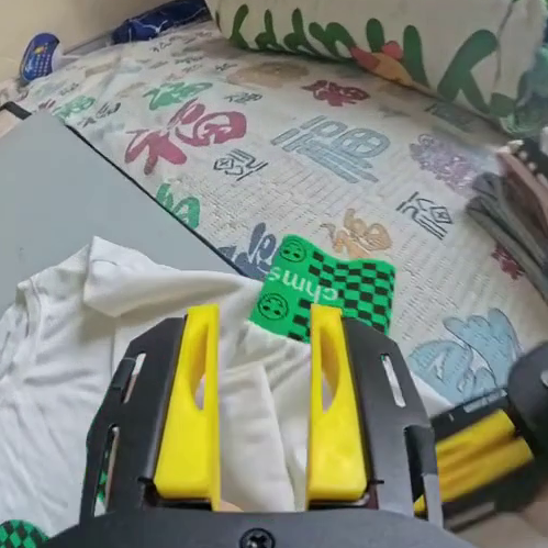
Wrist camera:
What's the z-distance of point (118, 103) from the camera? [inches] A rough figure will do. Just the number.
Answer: 30
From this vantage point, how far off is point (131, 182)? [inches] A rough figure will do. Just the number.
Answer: 20
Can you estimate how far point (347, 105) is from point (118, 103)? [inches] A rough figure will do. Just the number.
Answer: 25
